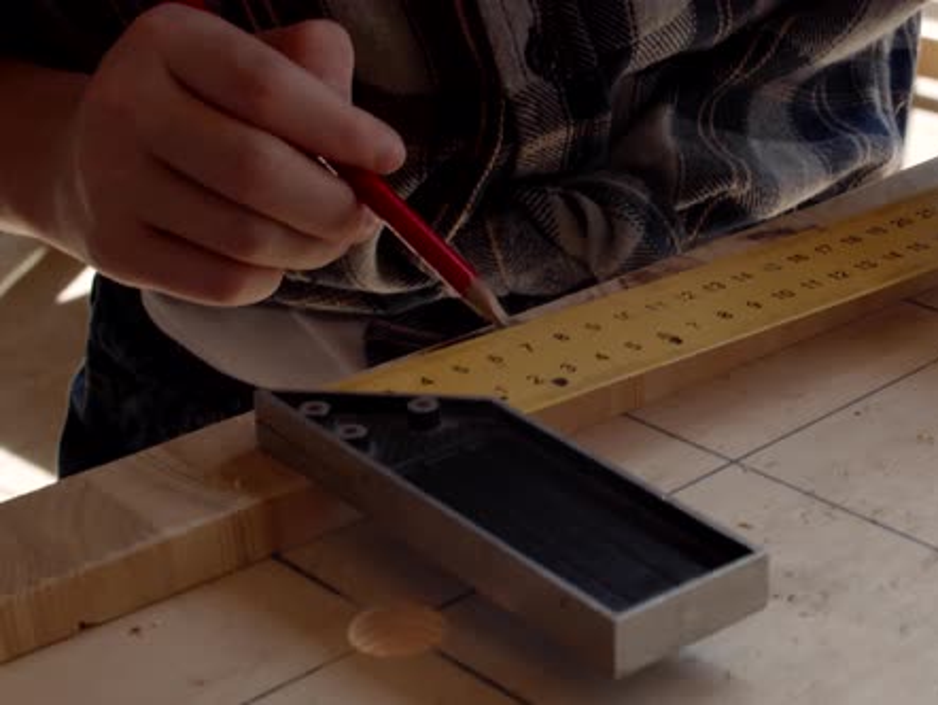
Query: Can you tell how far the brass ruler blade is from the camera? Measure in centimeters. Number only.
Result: 76.0
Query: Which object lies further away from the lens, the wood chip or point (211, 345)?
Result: point (211, 345)
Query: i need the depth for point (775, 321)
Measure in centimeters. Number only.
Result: 75.0
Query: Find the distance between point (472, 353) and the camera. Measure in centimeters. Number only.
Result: 73.5
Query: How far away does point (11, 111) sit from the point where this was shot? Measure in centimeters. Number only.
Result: 80.1
